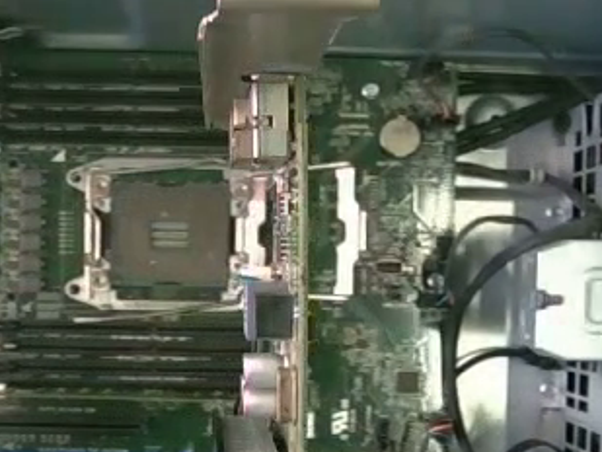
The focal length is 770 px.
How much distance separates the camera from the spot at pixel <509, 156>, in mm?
It's about 424 mm away.
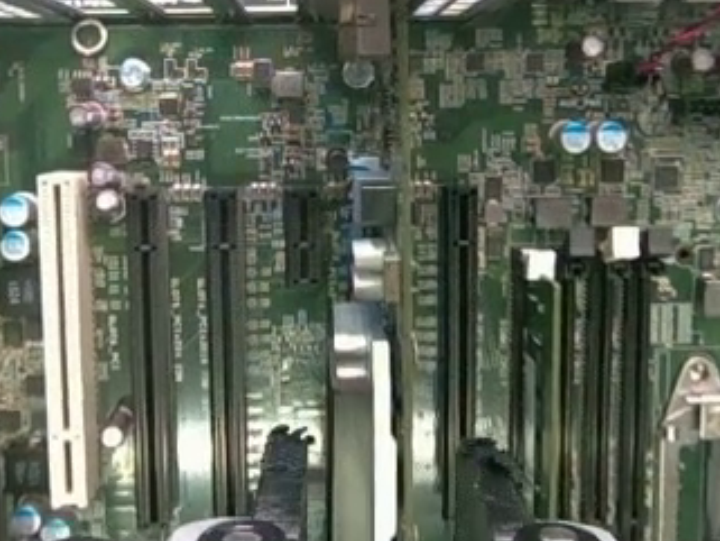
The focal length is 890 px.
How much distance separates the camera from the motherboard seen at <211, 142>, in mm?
It's about 230 mm away.
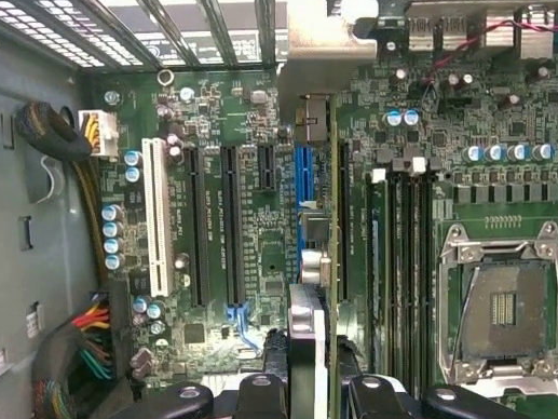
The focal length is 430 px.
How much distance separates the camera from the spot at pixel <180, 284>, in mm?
It's about 244 mm away.
